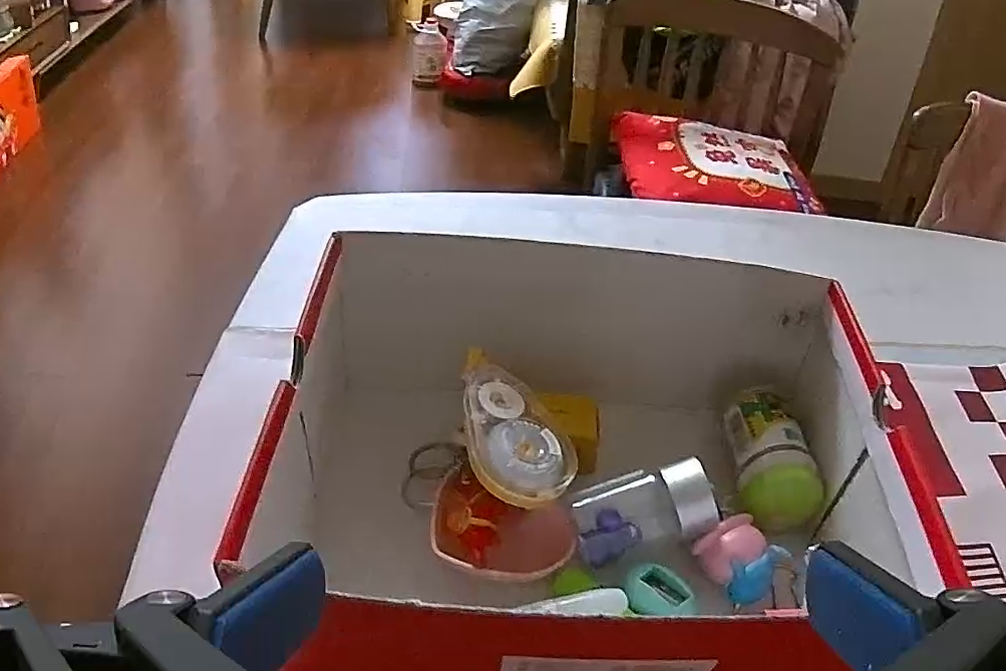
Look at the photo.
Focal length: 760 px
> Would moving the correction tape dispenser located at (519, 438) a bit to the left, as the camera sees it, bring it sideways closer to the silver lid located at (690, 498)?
no
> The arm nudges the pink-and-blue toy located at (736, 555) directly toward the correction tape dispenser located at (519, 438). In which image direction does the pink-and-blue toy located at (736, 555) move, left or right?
left
